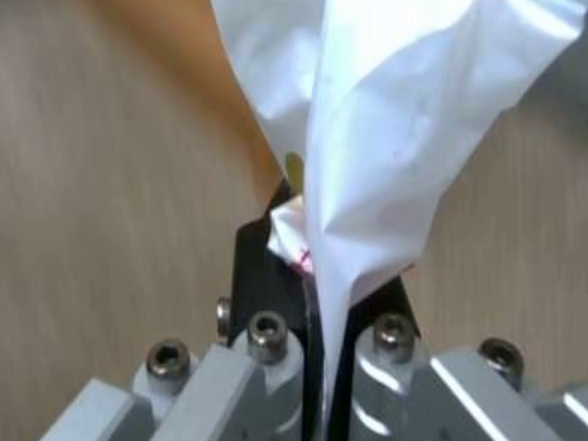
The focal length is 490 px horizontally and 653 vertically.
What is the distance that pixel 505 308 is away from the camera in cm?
29.5

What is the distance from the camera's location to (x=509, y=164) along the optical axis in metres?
0.359

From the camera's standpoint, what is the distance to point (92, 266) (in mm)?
261

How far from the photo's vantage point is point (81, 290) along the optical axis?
25.0 centimetres

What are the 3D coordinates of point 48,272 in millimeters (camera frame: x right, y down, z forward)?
(-130, 21, 250)

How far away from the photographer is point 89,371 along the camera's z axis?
229mm

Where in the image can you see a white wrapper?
[373, 93]

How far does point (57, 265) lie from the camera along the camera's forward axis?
0.834ft

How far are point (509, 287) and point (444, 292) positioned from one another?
0.142 ft

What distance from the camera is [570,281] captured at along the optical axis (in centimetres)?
31.4

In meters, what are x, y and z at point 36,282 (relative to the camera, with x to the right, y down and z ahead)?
(-0.134, 0.024, 0.244)

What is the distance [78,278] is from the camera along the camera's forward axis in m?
0.253
